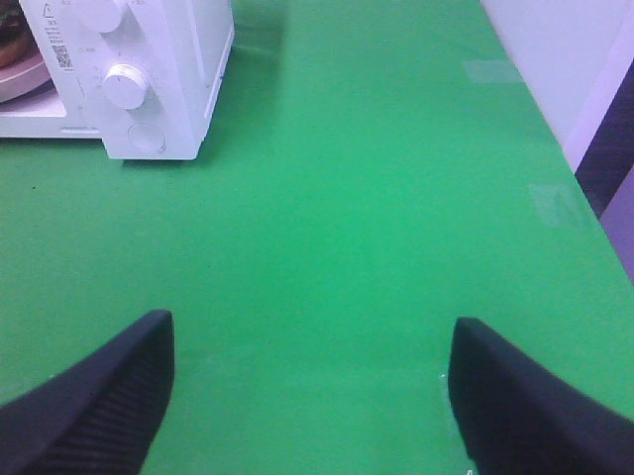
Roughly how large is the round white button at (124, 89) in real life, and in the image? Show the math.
Physical size ~ 3.7 cm
Edges: (117, 105), (135, 67)
Apparent size = sqrt((135 - 117)**2 + (105 - 67)**2) = 42 px
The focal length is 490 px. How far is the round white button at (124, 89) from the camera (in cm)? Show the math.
Distance from the camera = focal length * physical size / apparent size = 490 * 3.7 / 42 = 43.2 cm
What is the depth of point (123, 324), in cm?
40.1
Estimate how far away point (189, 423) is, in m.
0.349
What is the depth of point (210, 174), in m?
0.516
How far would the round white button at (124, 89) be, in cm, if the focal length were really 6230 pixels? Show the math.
Distance from the camera = focal length * physical size / apparent size = 6230 * 3.7 / 42 = 548.8 cm
